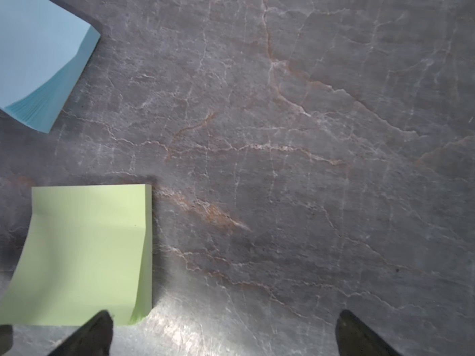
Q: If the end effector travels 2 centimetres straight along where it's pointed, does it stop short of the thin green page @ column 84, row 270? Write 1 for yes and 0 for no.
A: 1
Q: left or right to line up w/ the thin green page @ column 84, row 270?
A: left
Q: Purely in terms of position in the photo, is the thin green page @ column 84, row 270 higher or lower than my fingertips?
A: higher
